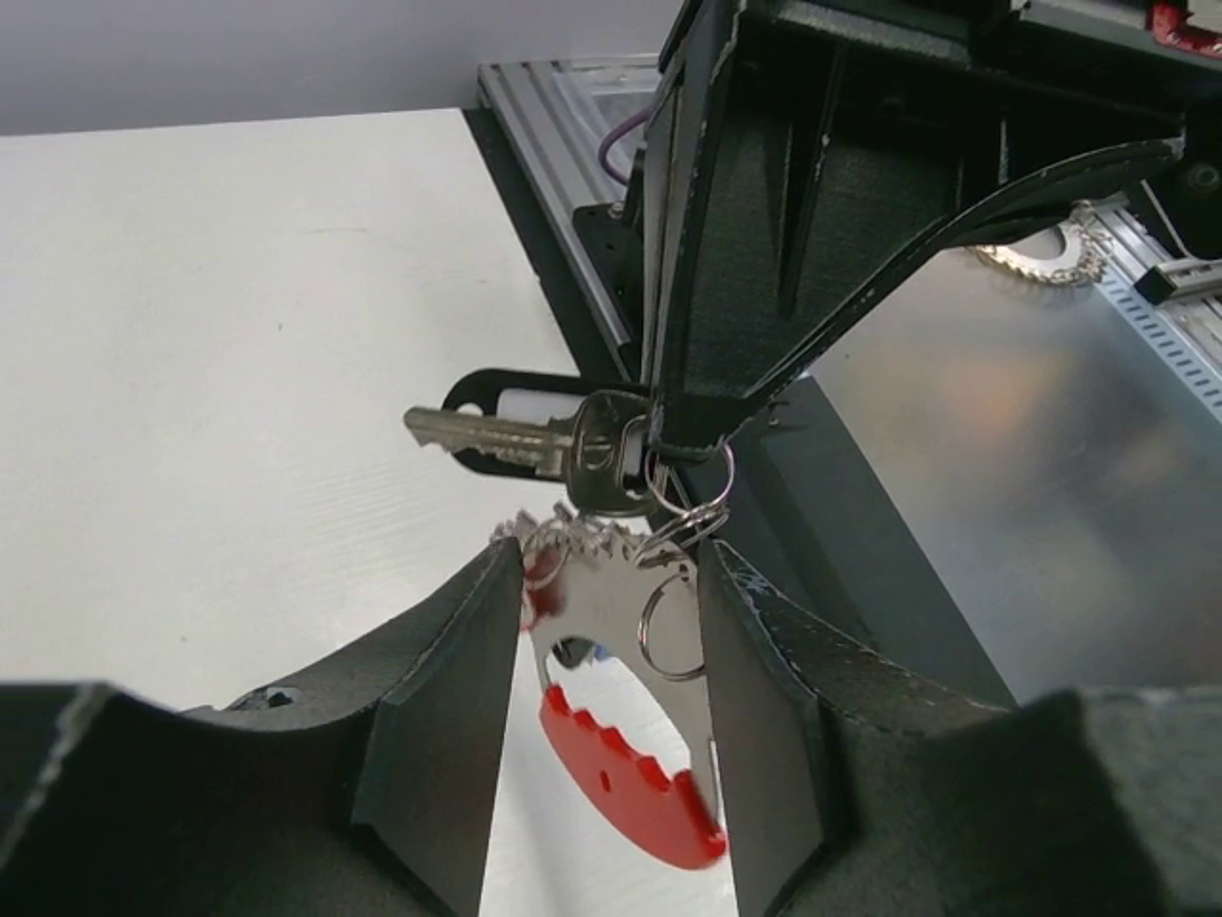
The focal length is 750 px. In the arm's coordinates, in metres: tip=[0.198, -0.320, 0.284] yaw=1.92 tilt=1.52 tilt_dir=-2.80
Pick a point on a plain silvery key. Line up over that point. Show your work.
Plain silvery key: pixel (554, 444)
Going straight down, the gripper lands at: (595, 585)
Gap right in the picture: about -0.013 m
Gap up in the picture: about 0.015 m
Picture right, in the arm's axes = (cos(yaw), sin(yaw)) = (cos(1.92), sin(1.92)) = (-0.342, 0.940)
Picture up, in the arm's axes = (-sin(yaw), cos(yaw)) = (-0.940, -0.342)
Move = gap right * picture right + gap up * picture up = -0.013 * (-0.342, 0.940) + 0.015 * (-0.940, -0.342) = (-0.010, -0.017) m
Goal = tip + move = (0.198, -0.320) + (-0.010, -0.017) = (0.188, -0.337) m
Distance to move = sqrt((-0.010)^2 + (-0.017)^2) = 0.01972 m
Lined up before the move (within 0.02 m)? 0.01972 < 0.02, so yes
